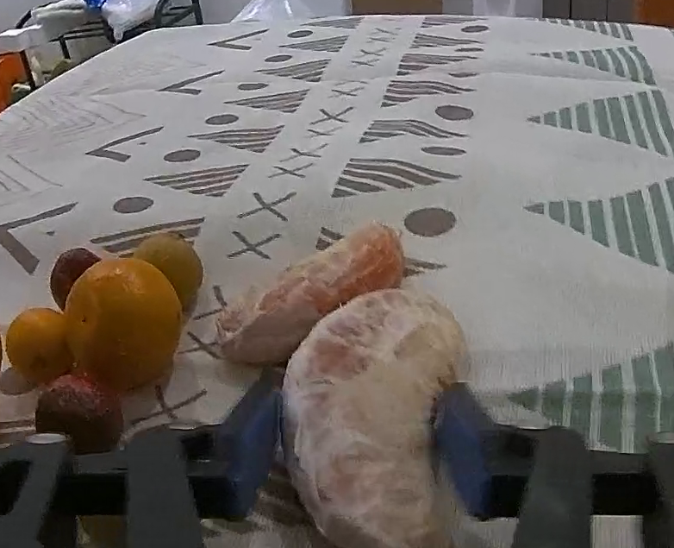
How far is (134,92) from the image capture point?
0.401m

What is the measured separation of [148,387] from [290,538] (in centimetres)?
7.2

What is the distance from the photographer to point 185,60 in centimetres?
43.4

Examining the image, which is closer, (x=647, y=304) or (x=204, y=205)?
(x=647, y=304)

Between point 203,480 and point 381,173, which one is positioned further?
point 381,173

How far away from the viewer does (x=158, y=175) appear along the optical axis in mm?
290

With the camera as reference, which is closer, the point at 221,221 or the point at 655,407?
the point at 655,407

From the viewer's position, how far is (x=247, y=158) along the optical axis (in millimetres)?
293

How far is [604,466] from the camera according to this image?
0.280 feet

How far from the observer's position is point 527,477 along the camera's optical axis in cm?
8.9

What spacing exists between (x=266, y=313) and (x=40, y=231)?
0.139 meters

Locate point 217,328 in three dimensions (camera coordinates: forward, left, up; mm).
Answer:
(199, 37, -17)

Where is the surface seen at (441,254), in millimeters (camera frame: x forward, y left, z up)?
(220, -36, 7)

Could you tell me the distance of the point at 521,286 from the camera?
0.201m

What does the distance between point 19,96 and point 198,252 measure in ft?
7.335

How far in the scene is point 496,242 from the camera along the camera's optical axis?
0.724 feet

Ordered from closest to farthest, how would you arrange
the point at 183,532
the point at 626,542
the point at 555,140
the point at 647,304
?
1. the point at 183,532
2. the point at 626,542
3. the point at 647,304
4. the point at 555,140

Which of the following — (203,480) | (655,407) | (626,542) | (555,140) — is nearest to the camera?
(203,480)

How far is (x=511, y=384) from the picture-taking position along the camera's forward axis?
172 millimetres

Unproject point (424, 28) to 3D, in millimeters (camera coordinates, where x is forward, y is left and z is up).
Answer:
(423, -60, 170)

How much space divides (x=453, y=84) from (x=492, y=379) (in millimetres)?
202

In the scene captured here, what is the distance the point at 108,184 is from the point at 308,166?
9.9 centimetres

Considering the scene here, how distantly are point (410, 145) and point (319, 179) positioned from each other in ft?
0.149
